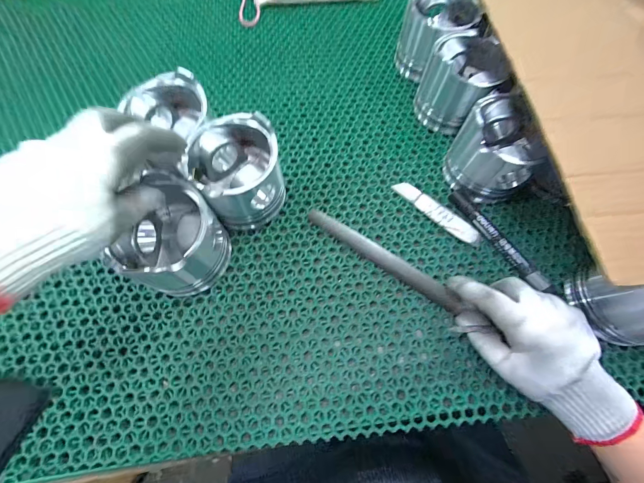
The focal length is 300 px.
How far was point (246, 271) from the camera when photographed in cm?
31.8

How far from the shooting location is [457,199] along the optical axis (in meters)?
0.342

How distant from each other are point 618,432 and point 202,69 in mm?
598

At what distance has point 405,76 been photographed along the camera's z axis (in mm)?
435

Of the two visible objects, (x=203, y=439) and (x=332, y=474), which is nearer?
(x=203, y=439)

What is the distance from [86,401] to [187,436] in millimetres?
99

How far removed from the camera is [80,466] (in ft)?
0.824

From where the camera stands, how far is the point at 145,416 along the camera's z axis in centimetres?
26.9

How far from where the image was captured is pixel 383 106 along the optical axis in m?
0.404

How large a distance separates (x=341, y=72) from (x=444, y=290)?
332 millimetres

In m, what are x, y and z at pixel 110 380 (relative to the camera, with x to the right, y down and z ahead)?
(-0.198, 0.130, 0.278)

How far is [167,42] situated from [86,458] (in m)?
0.526

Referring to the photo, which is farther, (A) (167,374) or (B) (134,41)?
(B) (134,41)

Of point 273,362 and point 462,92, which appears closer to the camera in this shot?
point 273,362

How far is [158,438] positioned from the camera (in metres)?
0.262

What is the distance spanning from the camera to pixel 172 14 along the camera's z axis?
0.473 meters

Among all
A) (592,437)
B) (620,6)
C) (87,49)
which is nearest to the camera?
(592,437)

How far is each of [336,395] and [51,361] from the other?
272 millimetres

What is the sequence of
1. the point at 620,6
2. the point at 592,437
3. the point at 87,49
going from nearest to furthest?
1. the point at 592,437
2. the point at 620,6
3. the point at 87,49

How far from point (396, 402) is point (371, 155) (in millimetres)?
276

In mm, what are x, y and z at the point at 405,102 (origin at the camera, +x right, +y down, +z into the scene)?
(114, -189, 406)

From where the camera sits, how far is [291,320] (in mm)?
301

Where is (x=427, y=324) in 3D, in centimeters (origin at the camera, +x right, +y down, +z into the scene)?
(10.6, 8.4, 30.1)
